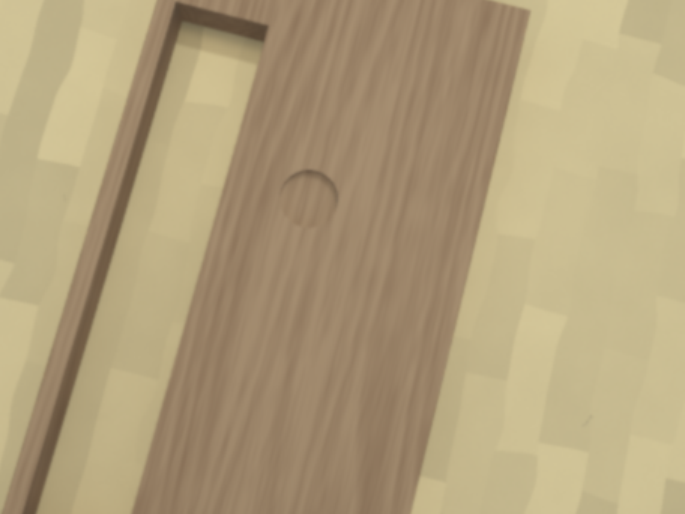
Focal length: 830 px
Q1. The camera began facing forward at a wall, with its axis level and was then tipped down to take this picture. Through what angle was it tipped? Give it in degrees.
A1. 84 deg

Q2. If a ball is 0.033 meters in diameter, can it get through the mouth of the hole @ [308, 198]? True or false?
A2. false

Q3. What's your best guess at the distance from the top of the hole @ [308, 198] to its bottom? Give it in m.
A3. 0.003 meters

